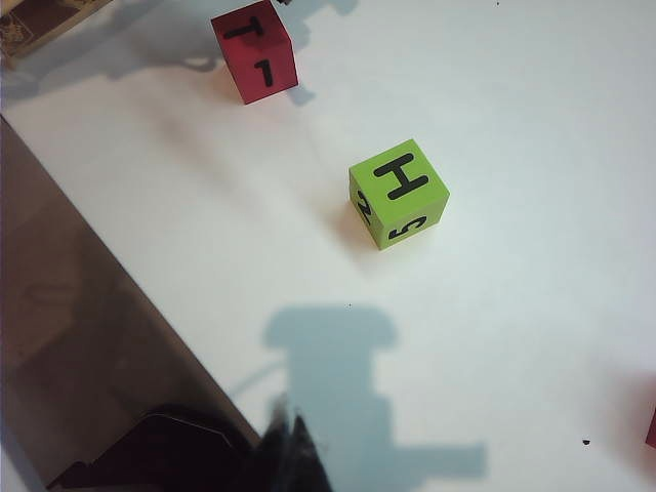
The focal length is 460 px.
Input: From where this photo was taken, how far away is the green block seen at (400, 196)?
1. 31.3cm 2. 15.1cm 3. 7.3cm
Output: 1. 31.3cm
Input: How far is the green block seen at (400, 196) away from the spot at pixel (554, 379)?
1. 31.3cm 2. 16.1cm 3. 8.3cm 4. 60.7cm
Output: 2. 16.1cm
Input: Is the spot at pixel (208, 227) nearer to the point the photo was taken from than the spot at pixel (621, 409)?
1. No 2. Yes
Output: 1. No
